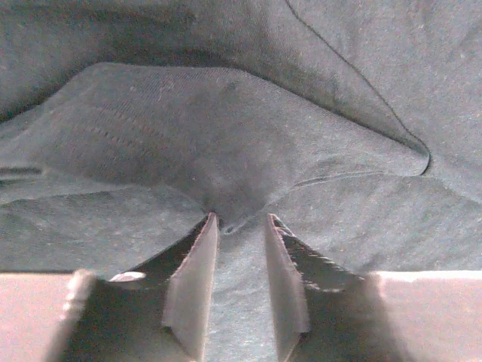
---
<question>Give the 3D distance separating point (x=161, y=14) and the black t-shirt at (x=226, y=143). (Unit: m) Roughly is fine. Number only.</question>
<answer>0.06</answer>
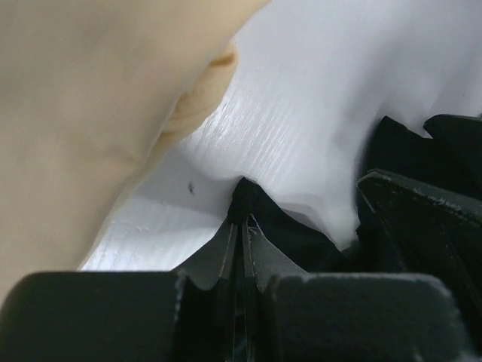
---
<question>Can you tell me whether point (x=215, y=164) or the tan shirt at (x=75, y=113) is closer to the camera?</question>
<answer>tan shirt at (x=75, y=113)</answer>
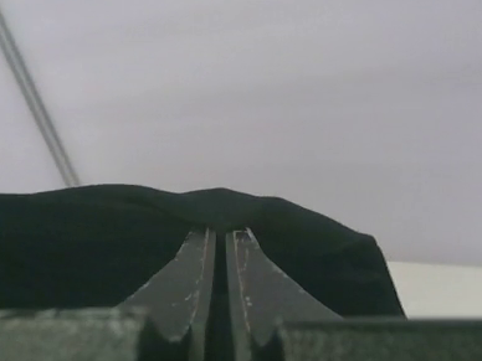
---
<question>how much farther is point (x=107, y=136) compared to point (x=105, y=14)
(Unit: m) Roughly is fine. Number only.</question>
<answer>0.21</answer>
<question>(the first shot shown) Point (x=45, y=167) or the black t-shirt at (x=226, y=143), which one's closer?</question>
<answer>point (x=45, y=167)</answer>
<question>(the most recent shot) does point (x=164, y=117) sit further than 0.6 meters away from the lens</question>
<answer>yes</answer>
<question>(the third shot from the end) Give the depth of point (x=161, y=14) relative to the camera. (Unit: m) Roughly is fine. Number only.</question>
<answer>0.11</answer>
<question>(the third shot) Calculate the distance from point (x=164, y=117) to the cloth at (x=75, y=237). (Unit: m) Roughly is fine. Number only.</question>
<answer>0.80</answer>
